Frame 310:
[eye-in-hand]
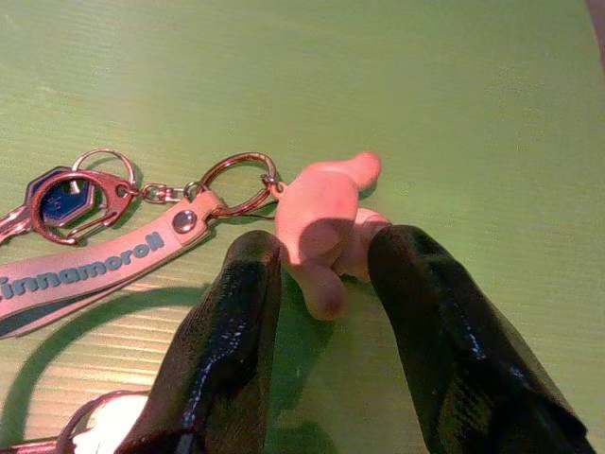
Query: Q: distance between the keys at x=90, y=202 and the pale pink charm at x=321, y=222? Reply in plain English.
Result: Somewhere around 71 mm.
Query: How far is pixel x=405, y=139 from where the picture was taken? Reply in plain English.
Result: Depth: 150 mm.
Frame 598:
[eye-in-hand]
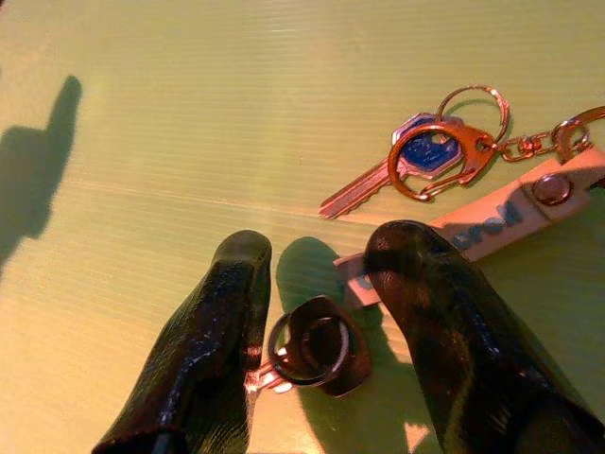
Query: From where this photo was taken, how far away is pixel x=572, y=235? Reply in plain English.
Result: Depth: 96 mm.
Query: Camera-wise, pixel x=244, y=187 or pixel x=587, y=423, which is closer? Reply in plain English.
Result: Pixel x=587, y=423 is closer to the camera.
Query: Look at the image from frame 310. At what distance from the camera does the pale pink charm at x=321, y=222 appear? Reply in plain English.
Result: About 113 mm.
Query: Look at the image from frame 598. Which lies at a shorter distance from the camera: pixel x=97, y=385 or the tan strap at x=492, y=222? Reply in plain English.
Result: the tan strap at x=492, y=222
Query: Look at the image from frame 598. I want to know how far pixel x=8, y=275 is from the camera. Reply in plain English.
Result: Close to 165 mm.
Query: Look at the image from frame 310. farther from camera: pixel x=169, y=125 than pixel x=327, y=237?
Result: yes
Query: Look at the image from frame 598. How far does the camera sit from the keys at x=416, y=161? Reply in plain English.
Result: That's 107 mm.
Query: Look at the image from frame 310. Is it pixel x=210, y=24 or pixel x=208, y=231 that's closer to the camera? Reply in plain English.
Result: Pixel x=208, y=231 is nearer the lens.
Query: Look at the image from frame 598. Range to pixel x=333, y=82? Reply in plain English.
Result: Somewhere near 129 mm.
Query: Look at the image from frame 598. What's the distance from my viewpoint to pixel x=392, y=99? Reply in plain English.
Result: Depth: 116 mm.
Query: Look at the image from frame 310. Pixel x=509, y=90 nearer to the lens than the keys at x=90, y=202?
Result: no
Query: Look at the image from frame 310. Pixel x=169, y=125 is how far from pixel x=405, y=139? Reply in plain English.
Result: I get 88 mm.
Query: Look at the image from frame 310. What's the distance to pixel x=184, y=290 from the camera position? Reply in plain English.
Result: Around 113 mm.
